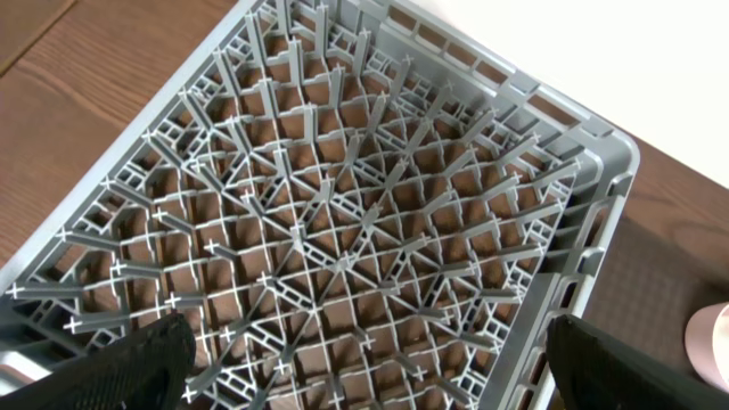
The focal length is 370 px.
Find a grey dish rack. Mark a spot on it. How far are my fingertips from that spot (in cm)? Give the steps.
Where the fingertips would meet: pixel (363, 336), depth ≈ 9.5 cm
Grey dish rack: pixel (350, 198), depth ≈ 43.6 cm
Ahead = object depth - fingertip depth = 43.6 - 9.5 = 34.1 cm
Right of the fingertips ≈ -1.9 cm
Down from the fingertips ≈ -4.2 cm
Distance = sqrt(ahead^2 + right^2 + down^2) = sqrt(34.1^2 + (-1.9)^2 + (-4.2)^2) = 34.4 cm
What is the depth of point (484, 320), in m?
0.423
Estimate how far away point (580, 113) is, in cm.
40.3
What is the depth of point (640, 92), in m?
0.468
